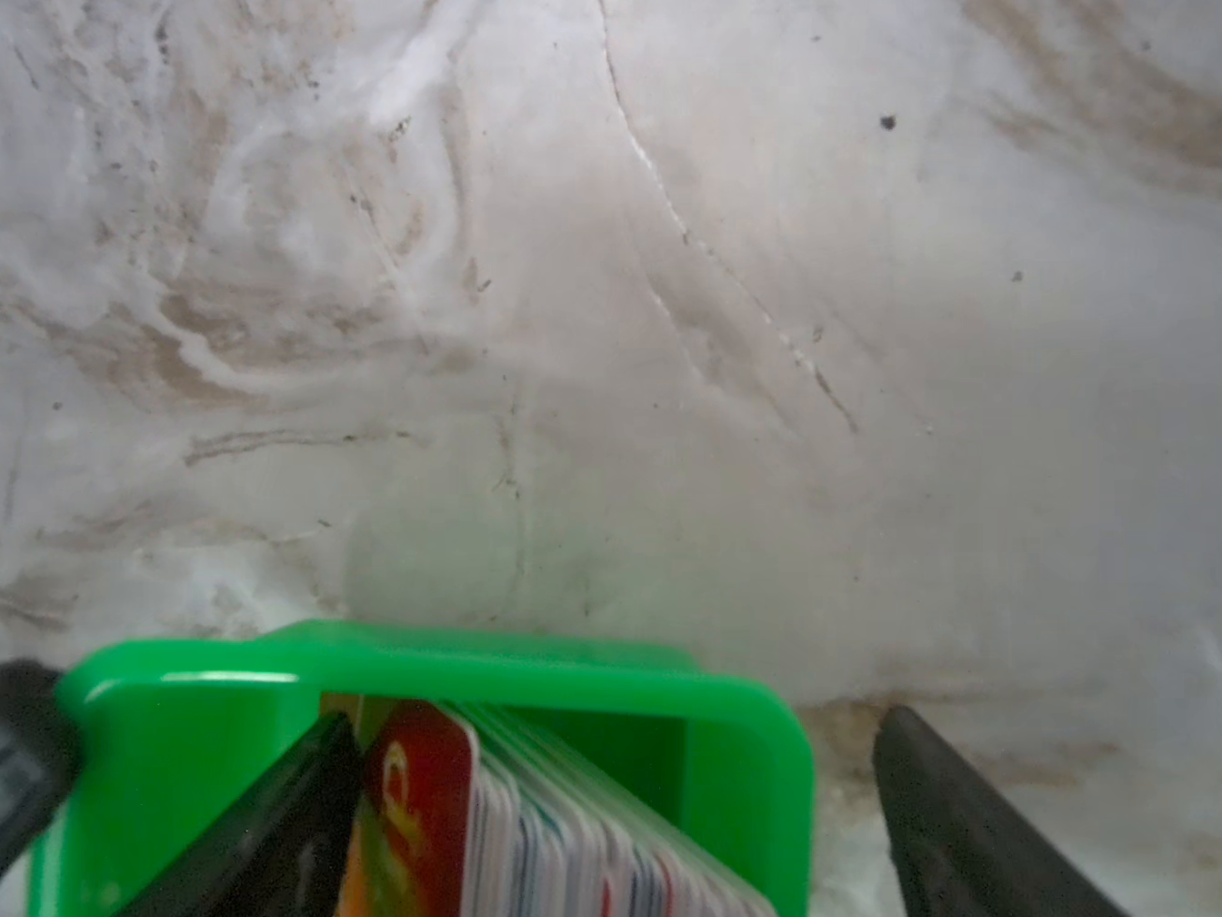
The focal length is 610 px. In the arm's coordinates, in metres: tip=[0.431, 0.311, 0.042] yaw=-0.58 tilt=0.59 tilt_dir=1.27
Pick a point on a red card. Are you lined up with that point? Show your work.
Red card: pixel (423, 800)
Going straight down, the gripper lands at: (624, 745)
Error right in the picture: about -0.022 m
Error up in the picture: about 0.000 m
Picture right, in the arm's axes = (cos(yaw), sin(yaw)) = (cos(-0.58), sin(-0.58)) = (0.836, -0.548)
Picture up, in the arm's axes = (-sin(yaw), cos(yaw)) = (0.548, 0.836)
Move = error right * picture right + error up * picture up = -0.022 * (0.836, -0.548) + 0.000 * (0.548, 0.836) = (-0.018, 0.012) m
Goal = tip + move = (0.431, 0.311) + (-0.018, 0.012) = (0.413, 0.323) m
Length of the move = sqrt((-0.018)^2 + 0.012^2) = 0.022 m
Lined up (within 0.02 m)? 0.022 >= 0.02, so no
